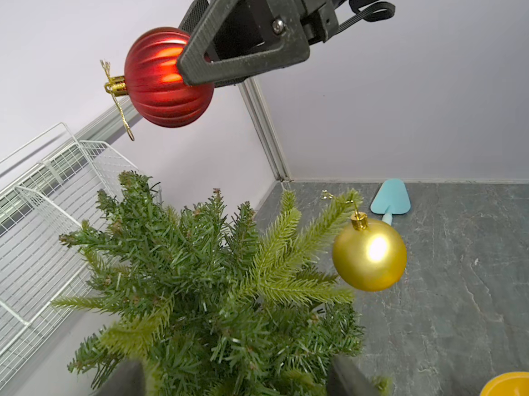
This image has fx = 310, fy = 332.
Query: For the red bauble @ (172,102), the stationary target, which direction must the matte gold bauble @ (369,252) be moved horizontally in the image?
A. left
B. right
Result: A. left
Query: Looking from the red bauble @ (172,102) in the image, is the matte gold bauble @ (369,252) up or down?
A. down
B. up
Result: A. down
